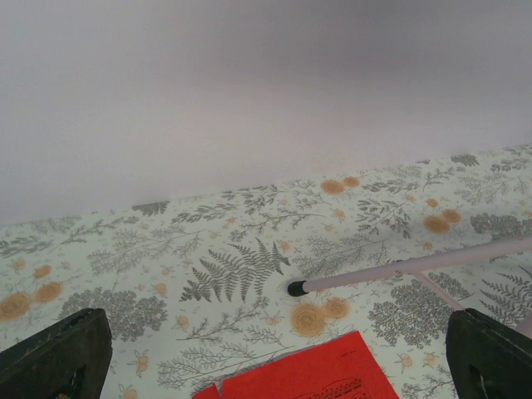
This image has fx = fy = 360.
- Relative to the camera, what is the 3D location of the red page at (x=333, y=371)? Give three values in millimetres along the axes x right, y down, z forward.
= (68, 192, 397)
